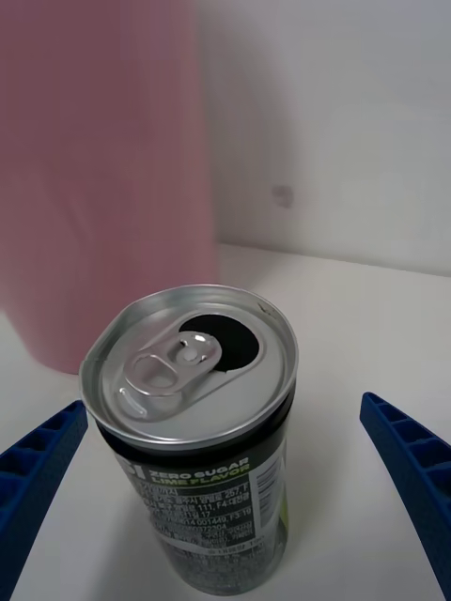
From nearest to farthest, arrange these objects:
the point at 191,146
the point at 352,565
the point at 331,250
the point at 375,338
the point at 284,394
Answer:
the point at 284,394 < the point at 352,565 < the point at 191,146 < the point at 375,338 < the point at 331,250

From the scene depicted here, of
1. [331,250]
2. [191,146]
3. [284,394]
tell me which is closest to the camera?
[284,394]

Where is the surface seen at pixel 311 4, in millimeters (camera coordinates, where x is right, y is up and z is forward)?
(53, 178, 216)

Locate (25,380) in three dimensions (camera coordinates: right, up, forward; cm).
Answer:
(-12.1, -4.8, 22.7)

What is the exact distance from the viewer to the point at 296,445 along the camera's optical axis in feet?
0.58

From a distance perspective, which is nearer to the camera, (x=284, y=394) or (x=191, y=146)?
(x=284, y=394)

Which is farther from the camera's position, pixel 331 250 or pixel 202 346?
pixel 331 250

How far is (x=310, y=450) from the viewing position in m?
0.17

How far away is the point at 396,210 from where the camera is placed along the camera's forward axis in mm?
269

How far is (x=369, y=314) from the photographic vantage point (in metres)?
0.25

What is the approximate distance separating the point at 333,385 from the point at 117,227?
14.1 centimetres

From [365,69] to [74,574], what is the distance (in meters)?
0.30

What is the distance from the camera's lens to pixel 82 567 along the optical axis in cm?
14.4

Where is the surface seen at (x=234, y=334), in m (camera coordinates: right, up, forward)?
(0.003, -0.008, 0.095)

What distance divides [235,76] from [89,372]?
249mm

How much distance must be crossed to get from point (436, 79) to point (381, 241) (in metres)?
0.11

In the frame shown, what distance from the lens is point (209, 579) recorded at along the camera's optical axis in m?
0.12

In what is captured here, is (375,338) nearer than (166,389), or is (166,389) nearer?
(166,389)

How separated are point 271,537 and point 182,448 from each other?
63mm

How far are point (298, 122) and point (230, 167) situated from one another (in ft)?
0.22

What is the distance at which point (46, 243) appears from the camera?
172 mm

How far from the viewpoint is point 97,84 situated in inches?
5.60

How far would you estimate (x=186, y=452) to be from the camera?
0.07 meters
